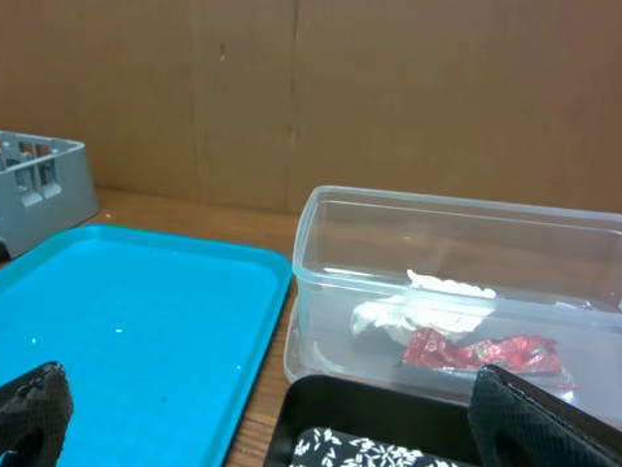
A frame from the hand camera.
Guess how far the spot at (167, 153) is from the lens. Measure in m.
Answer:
Looking through the camera, the spot at (167, 153) is about 0.645 m away.
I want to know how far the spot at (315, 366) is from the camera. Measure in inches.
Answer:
The spot at (315, 366) is at a depth of 13.5 in.
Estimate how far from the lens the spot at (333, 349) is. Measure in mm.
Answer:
The spot at (333, 349) is at a depth of 326 mm.
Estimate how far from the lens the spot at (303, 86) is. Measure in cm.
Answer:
Seen from the camera, the spot at (303, 86) lies at a depth of 56.5 cm.
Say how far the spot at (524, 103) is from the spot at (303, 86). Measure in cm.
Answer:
Going straight from the spot at (524, 103) to the spot at (303, 86) covers 27.0 cm.
